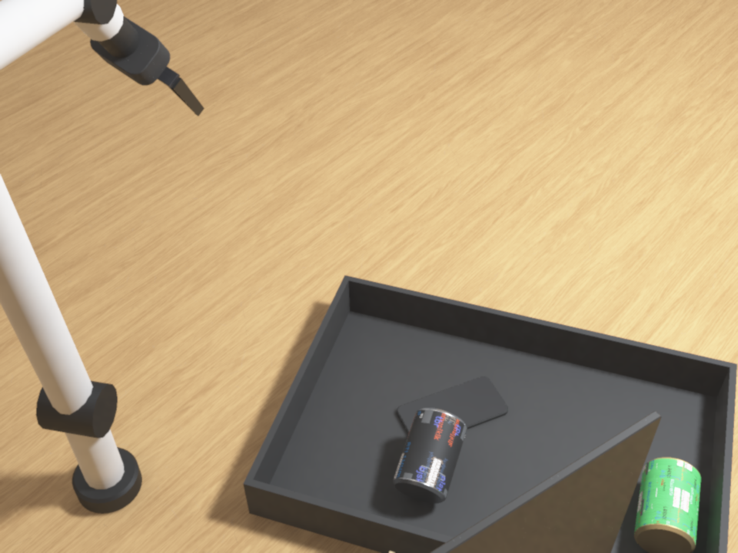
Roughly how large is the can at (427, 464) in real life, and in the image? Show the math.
Actual span ≈ 12.3 cm
Edge pixels: (416, 498), (445, 411)
Apparent span = √((445 - 416)² + (498 - 411)²) = 92 px
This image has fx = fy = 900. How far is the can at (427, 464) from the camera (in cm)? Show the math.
Depth = focal length × actual span / apparent span = 900 × 12.3 / 92 = 120.3 cm
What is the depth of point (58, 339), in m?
0.994
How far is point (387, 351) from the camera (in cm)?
141.2
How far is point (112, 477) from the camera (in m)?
1.200
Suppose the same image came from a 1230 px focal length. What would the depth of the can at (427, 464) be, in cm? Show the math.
Depth = focal length × actual span / apparent span = 1230 × 12.3 / 92 = 164.4 cm
